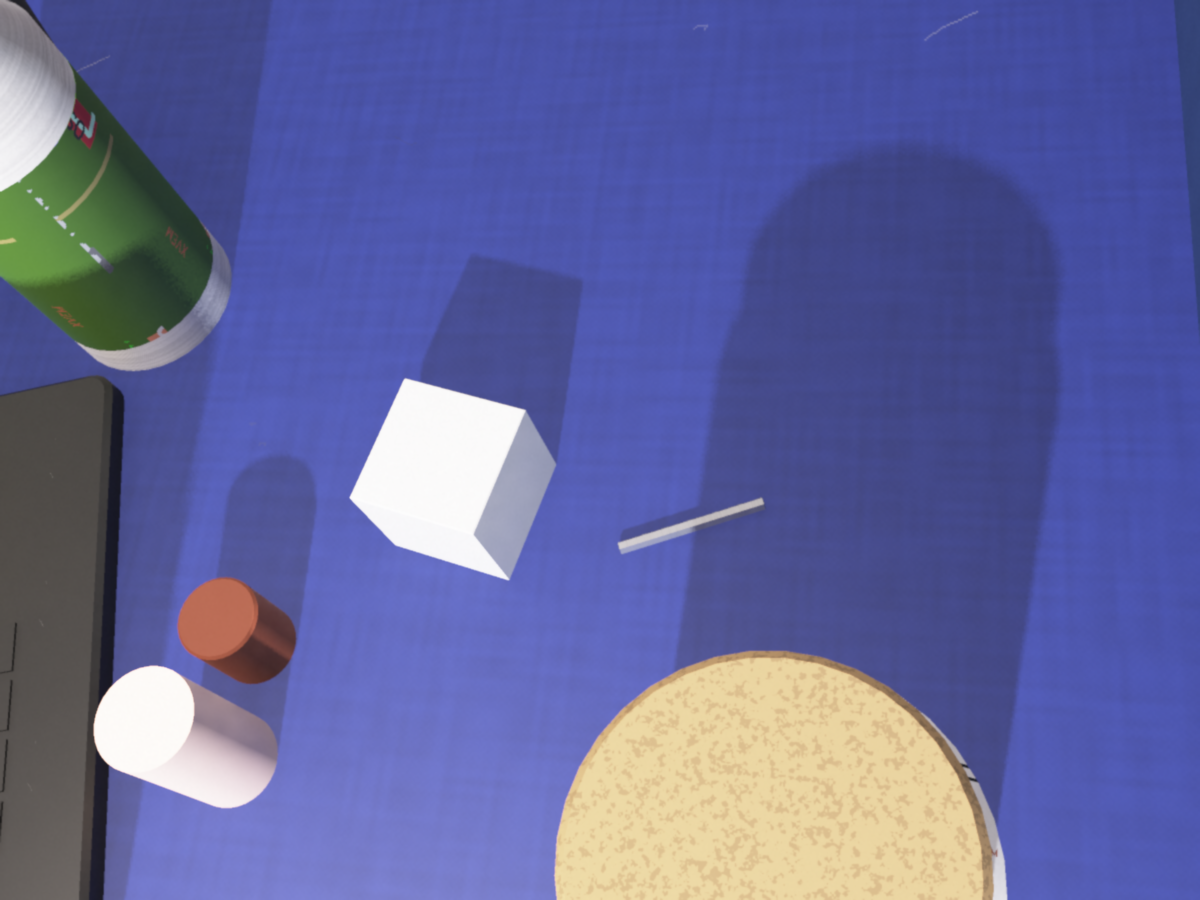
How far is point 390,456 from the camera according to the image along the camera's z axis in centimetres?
39.3

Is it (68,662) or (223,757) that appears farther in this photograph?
(68,662)

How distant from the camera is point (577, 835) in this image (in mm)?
259

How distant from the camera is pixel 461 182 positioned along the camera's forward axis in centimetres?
48.2

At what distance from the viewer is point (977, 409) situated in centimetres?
40.6

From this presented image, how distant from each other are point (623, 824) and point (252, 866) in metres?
0.179

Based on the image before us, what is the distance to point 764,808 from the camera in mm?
255

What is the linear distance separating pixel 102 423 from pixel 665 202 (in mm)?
207

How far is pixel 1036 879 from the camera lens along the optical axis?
34.9 cm

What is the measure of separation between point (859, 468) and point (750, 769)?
16.6cm

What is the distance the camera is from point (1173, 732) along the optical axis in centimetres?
35.7

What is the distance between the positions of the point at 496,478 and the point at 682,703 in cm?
13.3

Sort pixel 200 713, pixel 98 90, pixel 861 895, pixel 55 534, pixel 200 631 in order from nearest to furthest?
1. pixel 861 895
2. pixel 200 713
3. pixel 200 631
4. pixel 55 534
5. pixel 98 90

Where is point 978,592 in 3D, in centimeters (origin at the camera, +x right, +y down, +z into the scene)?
(10.9, 4.1, 38.3)

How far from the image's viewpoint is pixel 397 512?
38.6 cm

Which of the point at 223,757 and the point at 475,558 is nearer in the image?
the point at 223,757

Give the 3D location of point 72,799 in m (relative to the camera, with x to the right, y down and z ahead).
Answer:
(-0.158, 0.105, 0.400)
